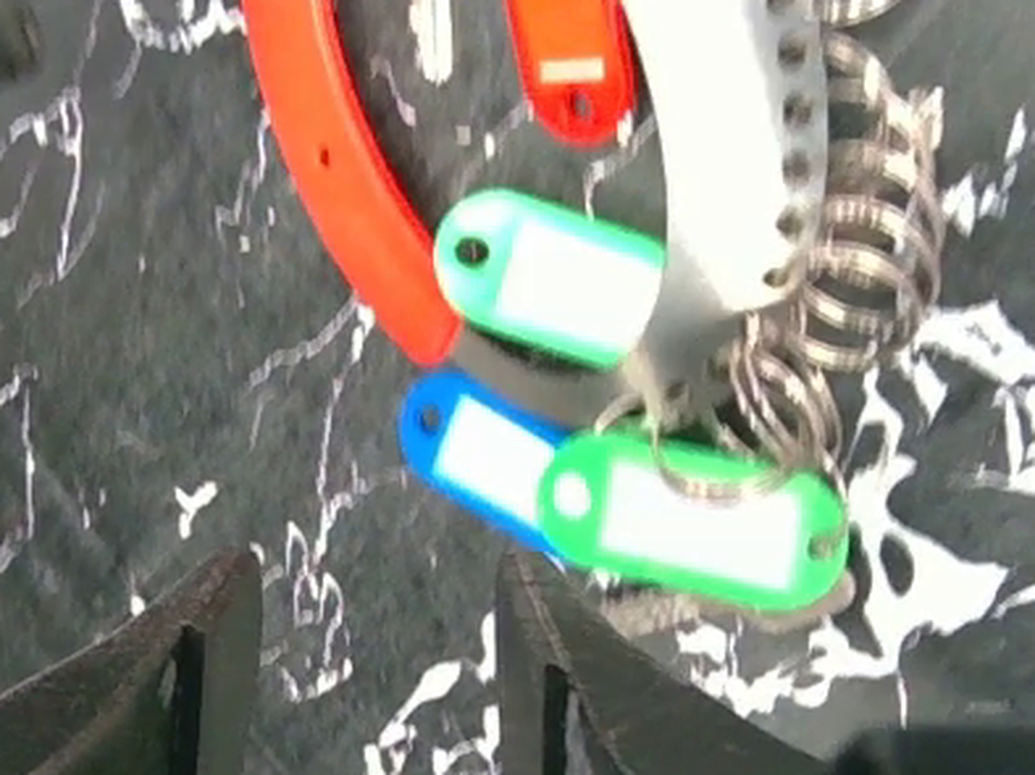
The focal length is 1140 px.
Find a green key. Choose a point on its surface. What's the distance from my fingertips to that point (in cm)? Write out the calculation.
Where the fingertips would meet: at (369, 572), depth ≈ 14.9 cm
Green key: at (547, 274), depth ≈ 18.4 cm
Ahead = object depth - fingertip depth = 18.4 - 14.9 = 3.5 cm
Right of the fingertips ≈ 2.7 cm
Down from the fingertips ≈ -4.4 cm
Straight-line distance = sqrt(ahead^2 + right^2 + down^2) = sqrt(3.5^2 + 2.7^2 + (-4.4)^2) = 6.2 cm
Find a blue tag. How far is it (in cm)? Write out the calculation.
Position in the image: (479, 445)
Edge pixels: (461, 503), (514, 409)
Apparent size = sqrt((514 - 461)^2 + (503 - 409)^2) = 108 px
True size ≈ 2.0 cm
Distance from the camera = focal length * true size / apparent size = 1140 * 2.0 / 108 = 21.1 cm
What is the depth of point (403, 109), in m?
0.207
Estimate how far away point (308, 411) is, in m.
0.232
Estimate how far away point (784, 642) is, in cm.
18.9
